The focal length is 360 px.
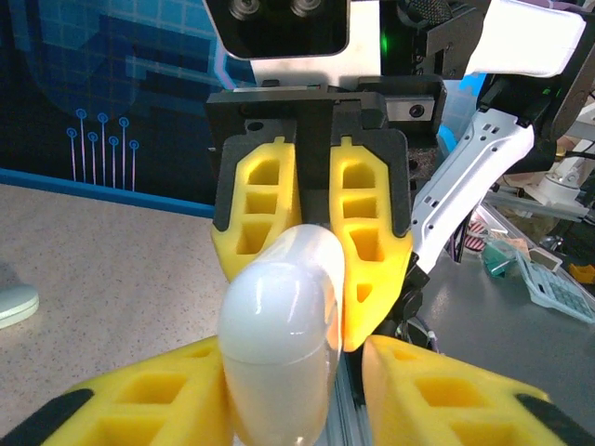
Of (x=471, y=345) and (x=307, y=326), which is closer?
(x=307, y=326)

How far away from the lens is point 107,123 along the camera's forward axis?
0.645 m

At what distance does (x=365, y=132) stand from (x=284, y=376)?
0.288 feet

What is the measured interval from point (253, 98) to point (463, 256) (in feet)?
2.437

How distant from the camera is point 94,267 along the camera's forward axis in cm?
49.8

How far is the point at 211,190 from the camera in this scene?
71.7 centimetres

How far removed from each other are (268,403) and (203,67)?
632mm

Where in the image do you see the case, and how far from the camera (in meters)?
[280, 317], 0.066 meters

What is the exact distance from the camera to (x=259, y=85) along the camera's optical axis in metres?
0.154

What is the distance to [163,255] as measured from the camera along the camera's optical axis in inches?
21.74

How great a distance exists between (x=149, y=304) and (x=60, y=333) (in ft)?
0.325

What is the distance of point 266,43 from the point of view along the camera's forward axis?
0.396ft

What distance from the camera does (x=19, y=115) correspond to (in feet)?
2.075

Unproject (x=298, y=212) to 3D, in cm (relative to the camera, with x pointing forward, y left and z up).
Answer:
(13.2, -0.1, 0.4)

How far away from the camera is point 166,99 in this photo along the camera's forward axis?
0.630 meters

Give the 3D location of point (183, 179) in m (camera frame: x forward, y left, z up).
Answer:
(0.704, 0.222, 0.083)

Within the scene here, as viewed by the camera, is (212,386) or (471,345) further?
(471,345)

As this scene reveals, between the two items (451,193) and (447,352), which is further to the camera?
(447,352)
